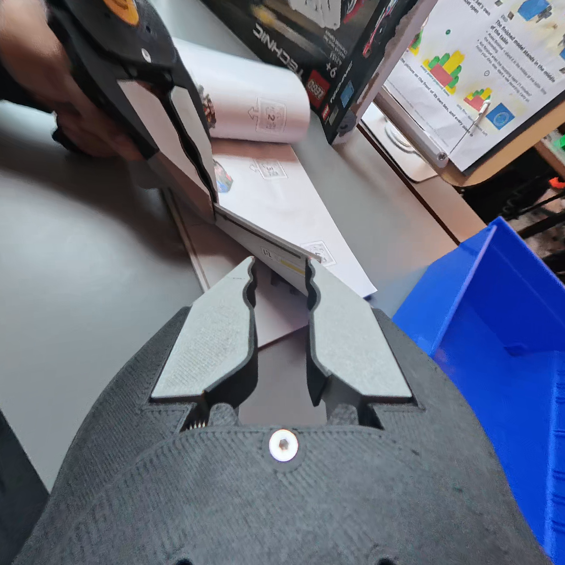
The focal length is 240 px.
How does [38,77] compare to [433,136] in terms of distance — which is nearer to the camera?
[38,77]

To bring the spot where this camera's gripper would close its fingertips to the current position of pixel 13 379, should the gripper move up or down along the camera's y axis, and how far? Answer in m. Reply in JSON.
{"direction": "down", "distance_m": 0.073}

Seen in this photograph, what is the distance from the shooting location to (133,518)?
0.132 feet

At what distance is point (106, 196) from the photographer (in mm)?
213

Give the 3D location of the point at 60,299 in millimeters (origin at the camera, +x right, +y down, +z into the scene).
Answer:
(-158, 12, 169)

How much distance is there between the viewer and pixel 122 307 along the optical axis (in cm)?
18.3

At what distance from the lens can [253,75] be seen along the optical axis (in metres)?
0.27

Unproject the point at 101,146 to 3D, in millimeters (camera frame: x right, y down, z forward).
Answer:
(-150, -113, 196)

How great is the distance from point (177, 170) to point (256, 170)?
0.15 metres

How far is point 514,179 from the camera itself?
1.40 metres

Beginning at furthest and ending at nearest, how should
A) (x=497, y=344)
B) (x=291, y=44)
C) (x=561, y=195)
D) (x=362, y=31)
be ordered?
(x=561, y=195) > (x=291, y=44) > (x=497, y=344) > (x=362, y=31)

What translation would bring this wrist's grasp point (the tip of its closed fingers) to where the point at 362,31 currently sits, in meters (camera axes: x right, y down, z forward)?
(0.111, -0.336, 0.178)

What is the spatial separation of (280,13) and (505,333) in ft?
1.98

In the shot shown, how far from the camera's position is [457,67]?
0.37m

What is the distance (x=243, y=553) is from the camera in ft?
0.12

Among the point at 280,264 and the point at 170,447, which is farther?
the point at 280,264

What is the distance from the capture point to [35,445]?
0.14 m

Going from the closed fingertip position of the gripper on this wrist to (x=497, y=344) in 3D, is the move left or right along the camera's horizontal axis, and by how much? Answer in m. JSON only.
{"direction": "right", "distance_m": 0.329}

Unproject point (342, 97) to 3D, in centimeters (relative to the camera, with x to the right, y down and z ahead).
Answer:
(9.3, -28.6, 36.7)

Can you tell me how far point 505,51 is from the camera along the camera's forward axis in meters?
0.35

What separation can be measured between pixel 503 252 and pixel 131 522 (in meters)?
0.43

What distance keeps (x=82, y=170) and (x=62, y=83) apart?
0.07 meters

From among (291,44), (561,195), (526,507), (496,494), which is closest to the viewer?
(496,494)

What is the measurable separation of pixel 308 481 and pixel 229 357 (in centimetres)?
3.9

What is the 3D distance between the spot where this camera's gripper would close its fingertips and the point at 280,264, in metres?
0.03

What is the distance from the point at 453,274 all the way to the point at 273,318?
0.643 ft

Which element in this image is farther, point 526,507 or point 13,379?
point 526,507
